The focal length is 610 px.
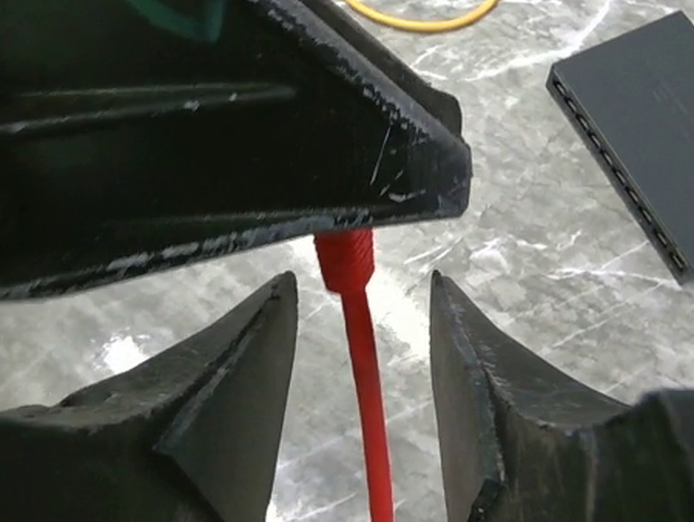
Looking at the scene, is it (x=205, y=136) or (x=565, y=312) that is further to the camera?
(x=565, y=312)

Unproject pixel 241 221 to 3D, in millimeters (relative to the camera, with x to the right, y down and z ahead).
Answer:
(-17, -6, 98)

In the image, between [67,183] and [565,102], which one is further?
[565,102]

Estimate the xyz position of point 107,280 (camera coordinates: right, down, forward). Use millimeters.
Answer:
(-35, 3, 92)

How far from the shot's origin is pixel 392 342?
1.193 ft

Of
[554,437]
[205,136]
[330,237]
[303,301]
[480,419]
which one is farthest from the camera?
[303,301]

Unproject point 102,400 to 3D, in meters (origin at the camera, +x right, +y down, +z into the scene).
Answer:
(-0.030, 0.017, 0.077)

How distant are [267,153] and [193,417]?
0.041m

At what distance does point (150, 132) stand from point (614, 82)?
1.173 ft

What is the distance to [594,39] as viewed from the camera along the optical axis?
0.411 meters

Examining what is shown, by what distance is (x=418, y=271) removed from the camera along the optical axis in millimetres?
375

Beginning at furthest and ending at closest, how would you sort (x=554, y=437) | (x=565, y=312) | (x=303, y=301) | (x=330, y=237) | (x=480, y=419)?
1. (x=303, y=301)
2. (x=565, y=312)
3. (x=330, y=237)
4. (x=480, y=419)
5. (x=554, y=437)

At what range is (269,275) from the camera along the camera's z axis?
1.272 feet

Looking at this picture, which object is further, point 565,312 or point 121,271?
point 565,312

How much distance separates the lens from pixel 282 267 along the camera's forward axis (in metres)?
0.388

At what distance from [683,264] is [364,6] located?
28.5 centimetres

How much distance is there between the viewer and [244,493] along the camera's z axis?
9.9cm

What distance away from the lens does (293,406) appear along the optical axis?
1.180 feet

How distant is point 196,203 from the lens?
0.097m

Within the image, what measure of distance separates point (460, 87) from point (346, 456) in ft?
0.824

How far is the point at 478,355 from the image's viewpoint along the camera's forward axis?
93mm

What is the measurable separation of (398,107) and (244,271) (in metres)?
0.307
